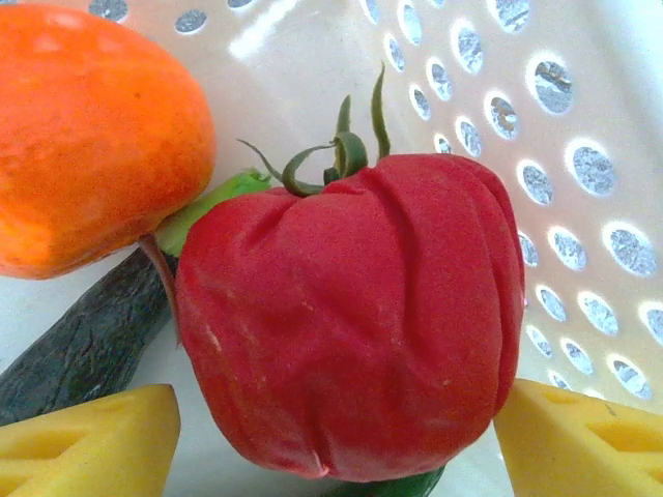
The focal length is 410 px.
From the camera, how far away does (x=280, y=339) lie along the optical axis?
6.8 centimetres

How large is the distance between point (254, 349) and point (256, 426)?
0.049ft

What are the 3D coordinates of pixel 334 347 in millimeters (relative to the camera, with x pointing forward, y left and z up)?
(66, 0, -16)

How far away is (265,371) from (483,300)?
3.9cm

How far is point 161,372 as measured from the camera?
12.5 centimetres

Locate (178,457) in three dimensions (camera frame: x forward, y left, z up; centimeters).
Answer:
(12.6, 4.9, -6.6)

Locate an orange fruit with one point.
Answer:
(93, 135)

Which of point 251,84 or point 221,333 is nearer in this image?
point 221,333

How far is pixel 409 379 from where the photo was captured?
0.067 meters

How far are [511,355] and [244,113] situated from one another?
101 mm

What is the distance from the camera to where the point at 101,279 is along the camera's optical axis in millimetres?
117

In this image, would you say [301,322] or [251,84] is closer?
[301,322]

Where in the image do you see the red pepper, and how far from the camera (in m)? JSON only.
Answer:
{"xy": [352, 321], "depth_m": 0.066}

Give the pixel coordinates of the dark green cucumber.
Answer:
(83, 347)

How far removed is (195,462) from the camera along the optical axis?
4.99 inches

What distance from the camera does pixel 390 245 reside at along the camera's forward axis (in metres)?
0.070

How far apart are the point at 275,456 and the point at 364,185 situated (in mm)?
54

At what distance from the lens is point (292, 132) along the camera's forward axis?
127mm

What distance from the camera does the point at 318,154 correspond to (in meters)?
0.128
